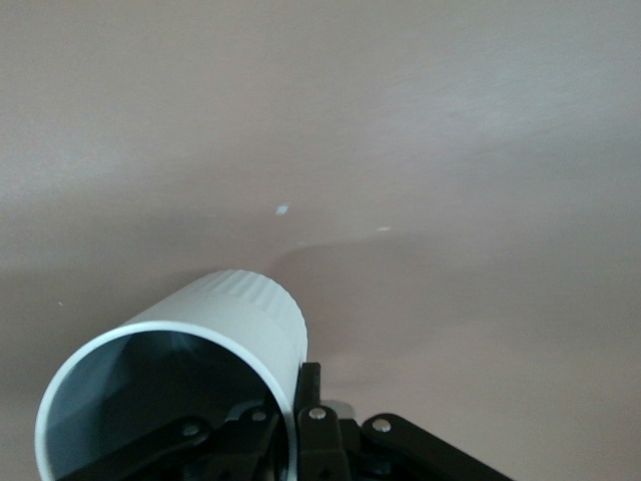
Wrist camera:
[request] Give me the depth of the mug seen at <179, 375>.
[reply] 18.9 cm
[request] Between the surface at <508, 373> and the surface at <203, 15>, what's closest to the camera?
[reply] The surface at <203, 15>
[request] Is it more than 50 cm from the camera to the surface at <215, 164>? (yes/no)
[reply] No
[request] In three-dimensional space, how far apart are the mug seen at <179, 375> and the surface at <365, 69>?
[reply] 20.5 cm
